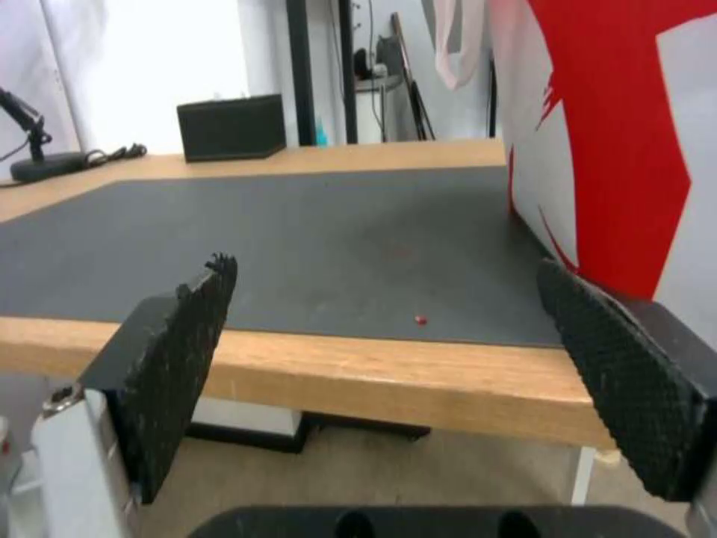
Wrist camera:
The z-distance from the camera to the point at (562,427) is 22.0 centimetres.
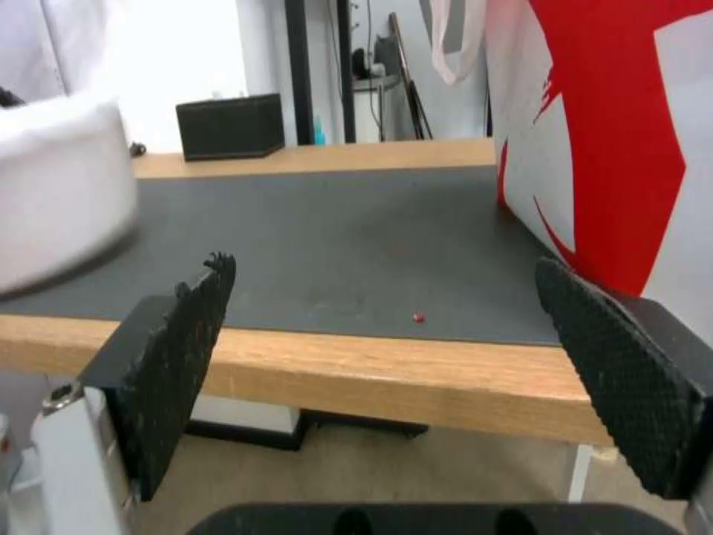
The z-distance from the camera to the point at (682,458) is 7.2 centimetres.
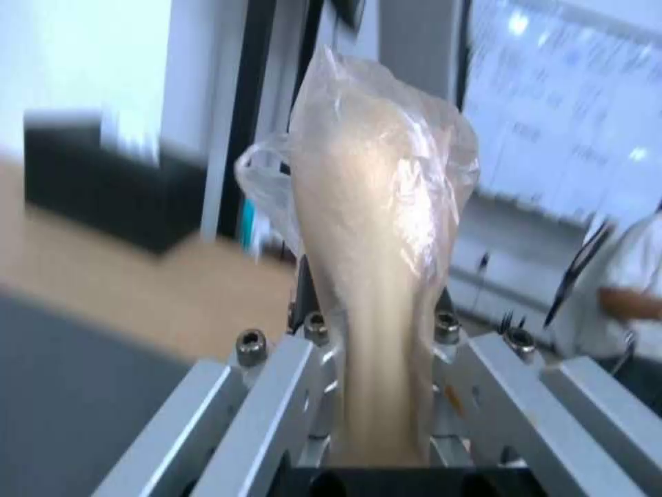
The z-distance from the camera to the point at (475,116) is 239.1 centimetres.
